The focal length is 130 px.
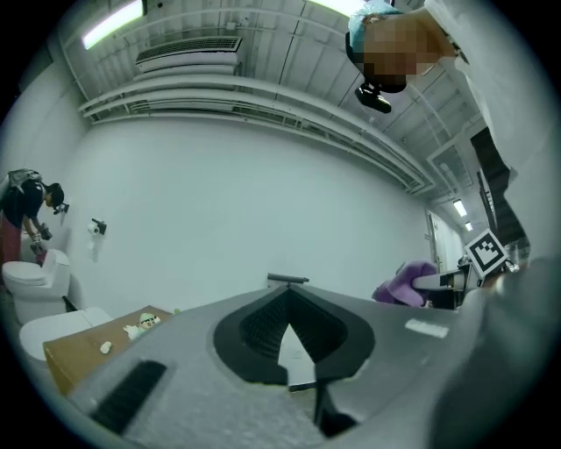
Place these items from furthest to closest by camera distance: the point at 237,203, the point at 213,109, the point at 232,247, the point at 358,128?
the point at 358,128 > the point at 213,109 > the point at 237,203 > the point at 232,247

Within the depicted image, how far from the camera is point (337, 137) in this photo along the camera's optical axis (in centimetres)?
142.6

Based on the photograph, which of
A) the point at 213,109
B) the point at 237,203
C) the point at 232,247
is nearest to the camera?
the point at 232,247

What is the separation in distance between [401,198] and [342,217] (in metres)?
1.397

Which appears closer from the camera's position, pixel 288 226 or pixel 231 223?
pixel 231 223

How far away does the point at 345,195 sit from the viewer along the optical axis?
138.0 centimetres

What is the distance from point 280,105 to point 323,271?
1603 mm

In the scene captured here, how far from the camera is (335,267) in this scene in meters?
1.111

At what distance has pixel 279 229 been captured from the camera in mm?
1079

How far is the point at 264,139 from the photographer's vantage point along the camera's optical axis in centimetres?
131.7

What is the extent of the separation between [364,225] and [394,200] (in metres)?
0.913

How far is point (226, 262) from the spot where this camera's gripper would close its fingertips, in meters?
0.947

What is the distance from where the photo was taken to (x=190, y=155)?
3.462ft

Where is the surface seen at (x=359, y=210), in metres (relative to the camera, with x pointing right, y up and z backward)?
(0.835, 0.108, -1.377)

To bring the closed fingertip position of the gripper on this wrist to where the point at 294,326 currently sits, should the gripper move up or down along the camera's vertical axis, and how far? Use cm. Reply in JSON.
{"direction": "down", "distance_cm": 3.8}

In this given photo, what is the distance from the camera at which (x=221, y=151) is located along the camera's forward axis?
3.772 feet

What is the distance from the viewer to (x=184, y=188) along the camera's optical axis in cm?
96.1

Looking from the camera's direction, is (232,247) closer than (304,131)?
Yes

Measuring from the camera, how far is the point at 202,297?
785 mm

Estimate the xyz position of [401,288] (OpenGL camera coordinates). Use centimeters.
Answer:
(23.8, -14.1, -20.0)

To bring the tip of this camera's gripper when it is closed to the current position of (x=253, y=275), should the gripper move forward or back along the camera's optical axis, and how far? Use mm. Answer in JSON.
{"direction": "forward", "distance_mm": 818}

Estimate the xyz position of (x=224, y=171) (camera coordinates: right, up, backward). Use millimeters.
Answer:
(-551, 438, -1101)

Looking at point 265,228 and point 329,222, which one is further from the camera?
point 329,222

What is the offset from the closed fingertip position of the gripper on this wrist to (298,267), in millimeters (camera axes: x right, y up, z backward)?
(96, -331, -922)

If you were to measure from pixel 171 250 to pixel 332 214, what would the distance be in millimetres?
1434

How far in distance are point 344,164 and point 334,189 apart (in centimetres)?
48.1

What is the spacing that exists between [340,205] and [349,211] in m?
0.122
